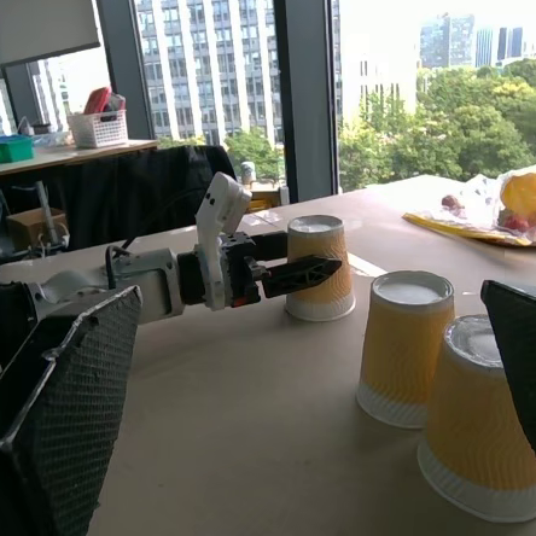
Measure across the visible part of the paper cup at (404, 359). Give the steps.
Physical size ~ 10.1 cm
Endpoints: (395, 425), (416, 272)
Size in pixels = sqrt((416 - 395)**2 + (425 - 272)**2) = 154 px
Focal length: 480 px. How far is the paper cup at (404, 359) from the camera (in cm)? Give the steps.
Distance = focal length * physical size / size in pixels = 480 * 10.1 / 154 = 31.5 cm
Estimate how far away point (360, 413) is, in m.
0.327
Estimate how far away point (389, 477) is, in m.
0.272
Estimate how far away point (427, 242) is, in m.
0.630
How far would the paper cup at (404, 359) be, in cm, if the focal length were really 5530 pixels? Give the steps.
Distance = focal length * physical size / size in pixels = 5530 * 10.1 / 154 = 362.7 cm
